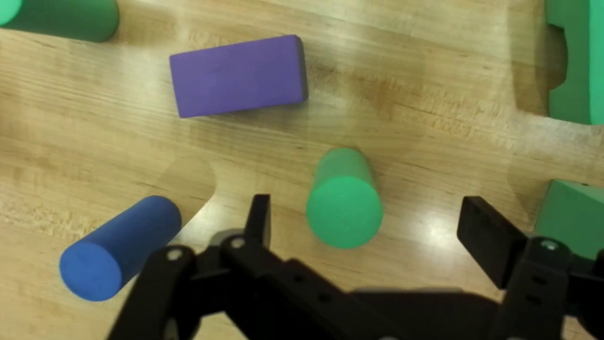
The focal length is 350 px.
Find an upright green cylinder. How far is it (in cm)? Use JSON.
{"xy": [344, 213], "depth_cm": 17.1}
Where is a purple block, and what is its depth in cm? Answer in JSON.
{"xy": [240, 78], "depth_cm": 19.7}
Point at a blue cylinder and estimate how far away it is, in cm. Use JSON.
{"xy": [137, 236], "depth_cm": 21.9}
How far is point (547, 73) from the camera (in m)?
0.214
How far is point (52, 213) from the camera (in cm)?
28.5
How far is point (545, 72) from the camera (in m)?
0.214
